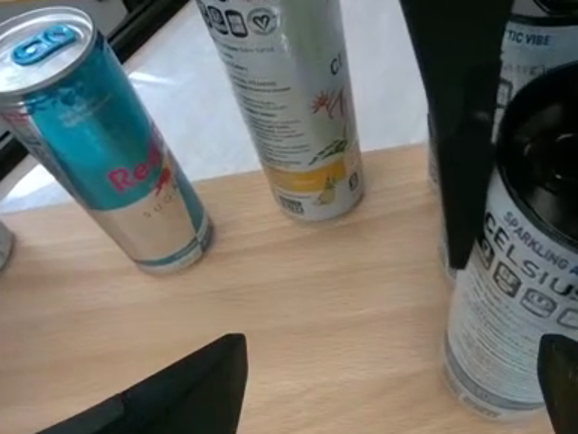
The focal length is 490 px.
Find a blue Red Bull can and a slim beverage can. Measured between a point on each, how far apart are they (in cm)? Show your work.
Blue Red Bull can: at (44, 73), depth ≈ 18.1 cm
Slim beverage can: at (274, 30), depth ≈ 18.5 cm
Gap across the image ≈ 8.8 cm
Depth gap = 18.5 - 18.1 = 0.4 cm
Total distance = √(gap across the image² + depth gap²) = √(8.8² + 0.4²) = 8.8 cm
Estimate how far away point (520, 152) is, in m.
0.11
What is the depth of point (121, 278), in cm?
29.3
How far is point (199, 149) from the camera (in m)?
0.41
